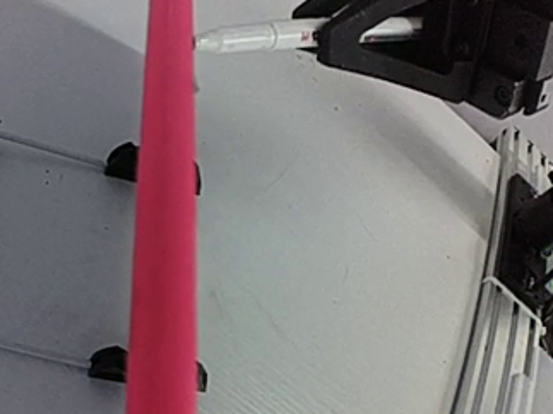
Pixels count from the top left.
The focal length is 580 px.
Order point (41, 96) and point (377, 283) by distance to the camera: which is closest?

Point (41, 96)

Order point (124, 94) and point (444, 240) by distance to the camera: which is closest?

Point (124, 94)

Order point (259, 346) and point (502, 329) by distance to the camera: which is closest?

Point (259, 346)

What's the z-distance of point (295, 365) from the camera?

41.8 cm

What's the length of the vector from point (502, 329) to point (259, 346)?

29.1 cm

Could you work out the distance between point (41, 96) and point (124, 94)?

7.2 cm

